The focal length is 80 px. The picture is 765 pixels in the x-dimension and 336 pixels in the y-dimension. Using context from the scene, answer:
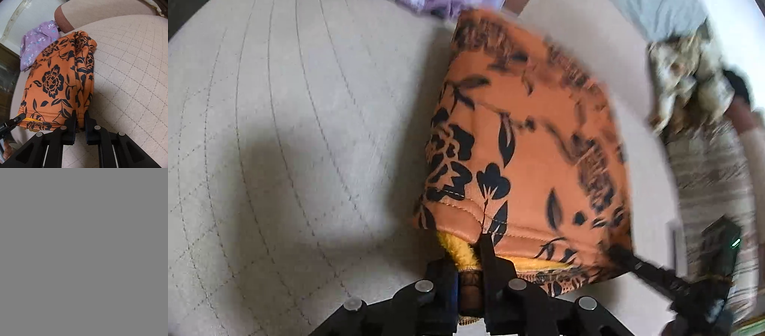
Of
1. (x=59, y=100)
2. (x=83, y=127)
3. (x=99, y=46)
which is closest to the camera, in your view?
(x=83, y=127)

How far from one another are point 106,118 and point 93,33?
0.297 m

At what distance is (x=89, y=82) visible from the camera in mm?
136

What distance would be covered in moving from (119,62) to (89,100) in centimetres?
10.9

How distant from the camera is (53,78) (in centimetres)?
15.6

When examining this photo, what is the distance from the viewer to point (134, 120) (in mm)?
106

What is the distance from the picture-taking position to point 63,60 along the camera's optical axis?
0.505 feet

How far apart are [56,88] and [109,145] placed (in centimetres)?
12.9

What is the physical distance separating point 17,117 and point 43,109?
0.103 m

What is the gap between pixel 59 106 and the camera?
131 millimetres

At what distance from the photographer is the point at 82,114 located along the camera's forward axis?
10.2cm

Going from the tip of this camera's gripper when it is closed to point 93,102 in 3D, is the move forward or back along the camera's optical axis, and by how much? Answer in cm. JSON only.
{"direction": "forward", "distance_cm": 3.1}

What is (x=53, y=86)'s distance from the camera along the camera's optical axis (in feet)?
0.493

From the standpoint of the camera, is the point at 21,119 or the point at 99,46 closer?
the point at 21,119

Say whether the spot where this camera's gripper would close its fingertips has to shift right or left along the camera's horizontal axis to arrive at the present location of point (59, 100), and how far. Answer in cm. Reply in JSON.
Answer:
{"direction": "left", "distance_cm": 3.6}

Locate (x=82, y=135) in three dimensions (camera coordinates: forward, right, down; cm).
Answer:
(13.4, -0.1, 10.2)

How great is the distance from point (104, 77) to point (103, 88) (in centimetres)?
2.5

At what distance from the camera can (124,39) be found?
0.187 metres

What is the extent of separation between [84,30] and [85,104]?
0.357m

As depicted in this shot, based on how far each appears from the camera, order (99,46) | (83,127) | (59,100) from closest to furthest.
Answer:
1. (83,127)
2. (59,100)
3. (99,46)

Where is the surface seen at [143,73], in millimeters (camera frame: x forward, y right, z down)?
(130, 124, -25)

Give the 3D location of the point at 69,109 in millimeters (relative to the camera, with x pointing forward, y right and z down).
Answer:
(122, -23, 42)

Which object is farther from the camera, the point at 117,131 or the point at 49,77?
the point at 49,77

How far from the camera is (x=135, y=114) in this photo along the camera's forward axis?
0.109 metres

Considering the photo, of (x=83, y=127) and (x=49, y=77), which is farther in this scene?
(x=49, y=77)

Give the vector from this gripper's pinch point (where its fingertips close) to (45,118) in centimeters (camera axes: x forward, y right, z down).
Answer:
(0.7, -6.7, 2.0)

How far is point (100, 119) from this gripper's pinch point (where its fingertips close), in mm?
45
